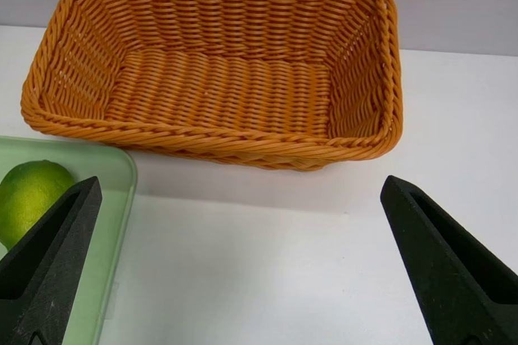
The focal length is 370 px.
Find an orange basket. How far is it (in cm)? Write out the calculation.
Location: (217, 134)
Endpoints: (23, 84), (401, 84)
Size in pixels = 401 - 23 = 378 px
Physical size ≈ 29.7 cm
Distance from the camera = focal length * physical size / size in pixels = 370 * 29.7 / 378 = 29.1 cm
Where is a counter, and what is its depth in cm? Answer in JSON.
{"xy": [273, 313], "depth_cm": 29.8}
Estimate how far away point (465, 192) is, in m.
0.334
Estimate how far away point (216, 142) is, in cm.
26.6
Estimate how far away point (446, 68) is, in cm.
39.3
